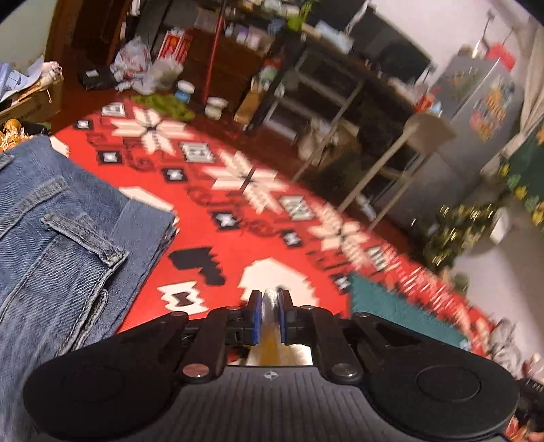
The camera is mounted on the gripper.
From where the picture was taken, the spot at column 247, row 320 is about 0.10 m away.
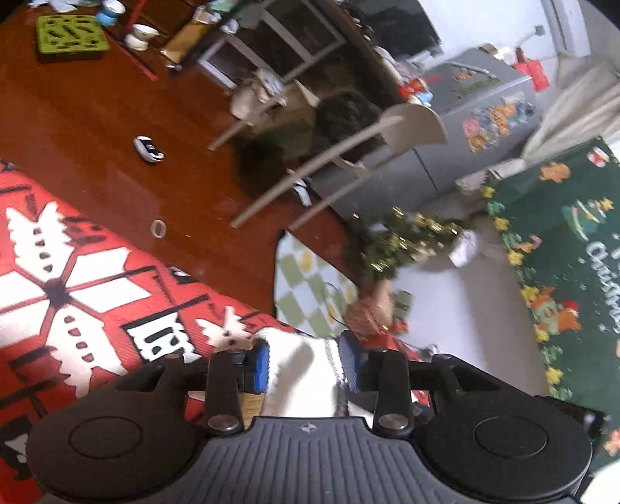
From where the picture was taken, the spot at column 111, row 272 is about 0.13 m away.
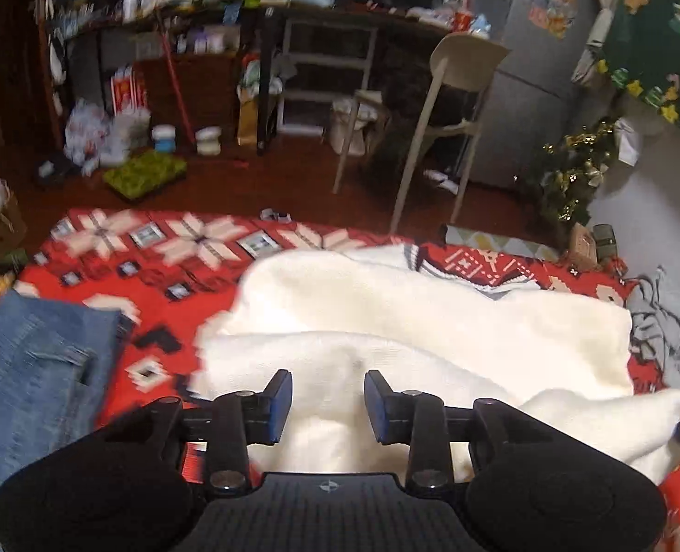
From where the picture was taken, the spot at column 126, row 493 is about 0.04 m away.
